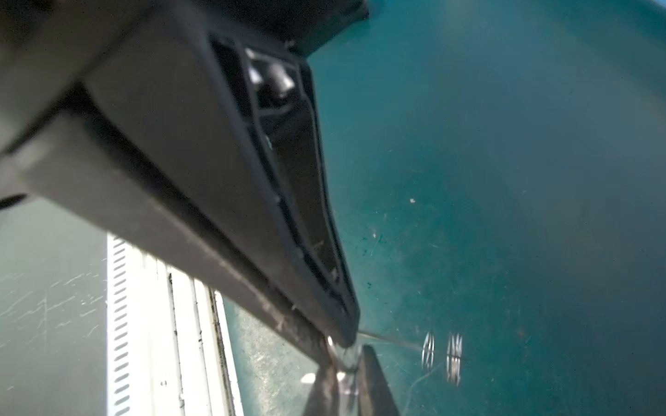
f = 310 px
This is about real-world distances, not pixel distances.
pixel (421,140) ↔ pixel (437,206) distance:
92 mm
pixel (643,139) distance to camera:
347 mm
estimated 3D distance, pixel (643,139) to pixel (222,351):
535 mm
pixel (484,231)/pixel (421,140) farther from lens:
pixel (421,140)
